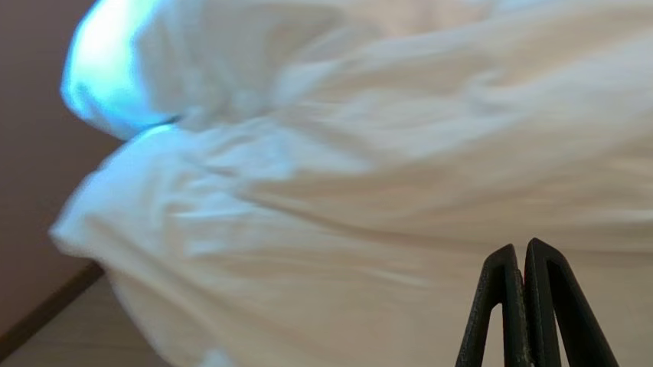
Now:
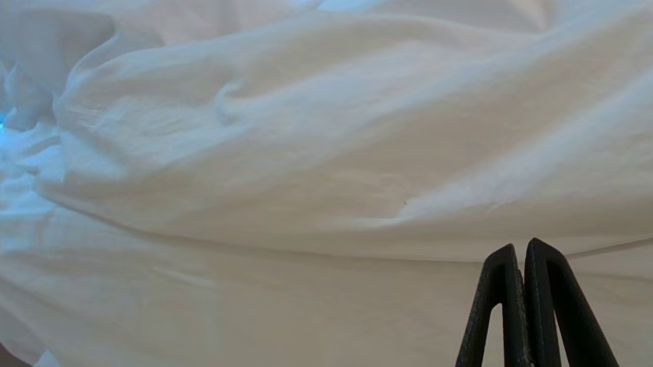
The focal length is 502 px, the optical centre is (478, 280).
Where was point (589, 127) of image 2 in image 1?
out of view
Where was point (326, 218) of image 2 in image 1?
[593, 211]
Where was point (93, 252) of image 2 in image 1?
[292, 252]
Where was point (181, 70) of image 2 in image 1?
[432, 60]
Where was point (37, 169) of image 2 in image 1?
[233, 169]
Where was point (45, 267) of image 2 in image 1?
[235, 269]
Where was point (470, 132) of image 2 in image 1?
out of view
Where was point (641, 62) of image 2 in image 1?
out of view
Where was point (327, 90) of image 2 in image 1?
[601, 77]
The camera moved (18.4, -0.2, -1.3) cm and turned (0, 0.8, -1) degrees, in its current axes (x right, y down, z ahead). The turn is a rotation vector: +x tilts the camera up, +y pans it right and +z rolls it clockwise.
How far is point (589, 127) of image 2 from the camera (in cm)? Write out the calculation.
In image 1: out of view, so can't triangulate
Estimated depth ≈ 32.8 cm
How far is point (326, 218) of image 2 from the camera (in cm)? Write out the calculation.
In image 1: (593, 211)
Lens distortion: small
Corrected for the turn = (593, 211) rotated by (0, -0.8, 1) degrees = (587, 213)
Parallax in x = 587 - 326 = 261 px
Pixels from centre = 587 - 478 = 109 px
Depth = (focal length · move right - pixels from centre · move ahead) / parallax = (502 · 18.4 - 109 · (-1.3)) / 261 = (9236.8 - (-141.7)) / 261 = 9378.5 / 261 = 35.9 cm
